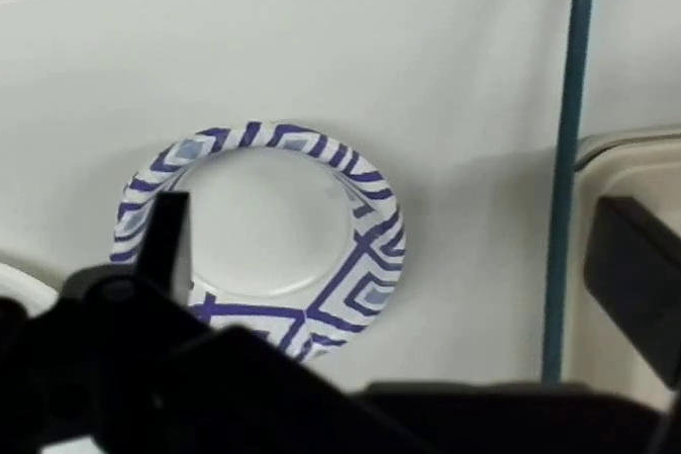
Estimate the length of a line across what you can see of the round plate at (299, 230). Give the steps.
Real size ≈ 14.9 cm
Opposite edges: (135, 174), (396, 282)
Size in pixels = √((396 − 135)² + (282 − 174)²) = 282 px
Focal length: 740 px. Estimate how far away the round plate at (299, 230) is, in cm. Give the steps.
Distance from the camera = focal length × real size ÷ size in pixels = 740 × 14.9 ÷ 282 = 39.1 cm
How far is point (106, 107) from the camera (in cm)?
37.9
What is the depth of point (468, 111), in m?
0.382
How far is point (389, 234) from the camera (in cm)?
37.7
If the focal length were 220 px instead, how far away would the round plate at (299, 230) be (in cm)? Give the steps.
Distance from the camera = focal length × real size ÷ size in pixels = 220 × 14.9 ÷ 282 = 11.6 cm
